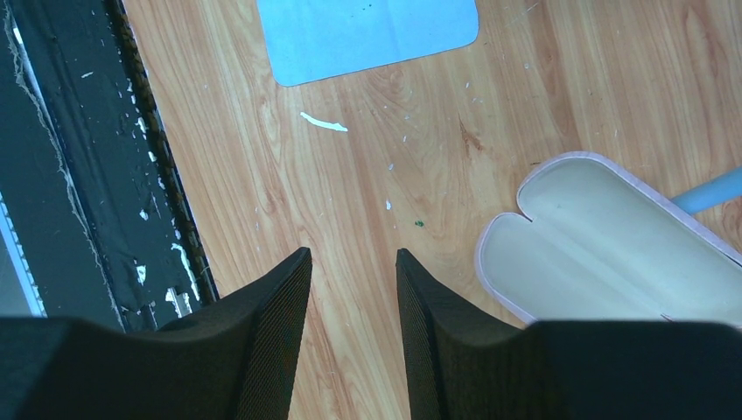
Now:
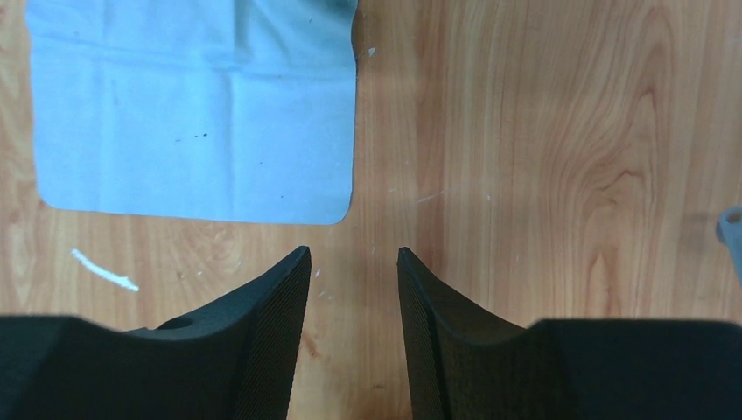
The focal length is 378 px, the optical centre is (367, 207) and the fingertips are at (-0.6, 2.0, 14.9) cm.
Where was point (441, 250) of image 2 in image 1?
[555, 43]
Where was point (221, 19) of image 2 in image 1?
out of view
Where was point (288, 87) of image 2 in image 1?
out of view
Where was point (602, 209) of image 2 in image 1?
out of view
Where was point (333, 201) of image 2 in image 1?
[466, 27]
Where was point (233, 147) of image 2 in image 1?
[389, 8]
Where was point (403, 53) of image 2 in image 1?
out of view
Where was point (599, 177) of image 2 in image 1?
out of view
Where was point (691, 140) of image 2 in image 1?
out of view
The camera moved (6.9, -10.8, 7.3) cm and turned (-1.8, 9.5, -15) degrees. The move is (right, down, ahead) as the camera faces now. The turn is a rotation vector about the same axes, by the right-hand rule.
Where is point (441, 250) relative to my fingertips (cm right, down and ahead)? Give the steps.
Match in image 1: (555, 43)
Lens distortion: small
Without the rotation = (555, 43) rotated by (1.8, -9.5, 15) degrees = (519, 85)
Disparity in y = 85 - 250 = -165 px
Pixels from centre = 85 - 207 = -122 px
Depth = (focal length * move down - pixels from centre * move ahead) / disparity = (378 * (-10.8) - (-122) * 7.3) / (-165) = (-4082.4 - (-890.6)) / (-165) = -3191.8 / (-165) = 19.3 cm
Right of the camera = (x - centre x) * depth / focal length = (441 - 367) * 19.3 / 378 = 3.8 cm
Down from the camera = (y - centre y) * depth / focal length = (250 - 207) * 19.3 / 378 = 2.2 cm
From the fingertips = (right, down, depth) - fingertips = (3.8, 2.2, 19.3) - (-0.6, 2.0, 14.9) = (4.4, 0.2, 4.4) cm
Is that point where the fingertips would close? no
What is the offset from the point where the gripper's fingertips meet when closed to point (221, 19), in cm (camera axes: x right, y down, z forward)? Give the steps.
Match in image 1: out of view, so can't triangulate
Depth by eye ~ 16.3 cm
Right of the camera = (x - centre x) * depth / focal length = (221 - 367) * 16.3 / 378 = -6.3 cm
Down from the camera = (y - centre y) * depth / focal length = (19 - 207) * 16.3 / 378 = -8.1 cm
From the fingertips = (right, down, depth) - fingertips = (-6.3, -8.1, 16.3) - (-0.6, 2.0, 14.9) = (-5.7, -10.1, 1.4) cm
Is that point where the fingertips would close? no
